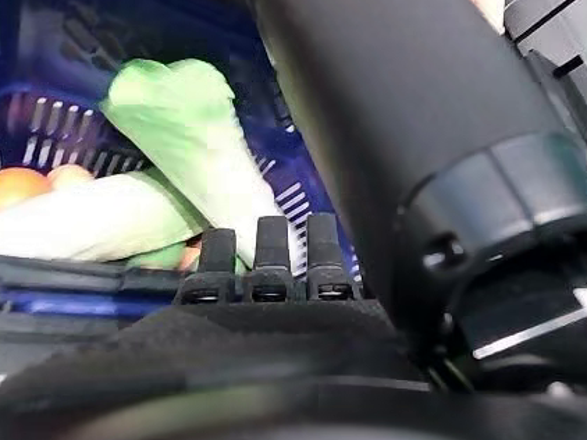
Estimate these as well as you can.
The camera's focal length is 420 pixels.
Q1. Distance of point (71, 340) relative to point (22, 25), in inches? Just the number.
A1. 11

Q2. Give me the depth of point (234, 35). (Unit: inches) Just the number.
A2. 15

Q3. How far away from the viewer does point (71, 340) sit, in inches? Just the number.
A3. 9

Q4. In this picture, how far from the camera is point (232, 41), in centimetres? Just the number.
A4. 40

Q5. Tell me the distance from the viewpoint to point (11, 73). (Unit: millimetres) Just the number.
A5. 390

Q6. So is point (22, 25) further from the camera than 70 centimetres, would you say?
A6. no

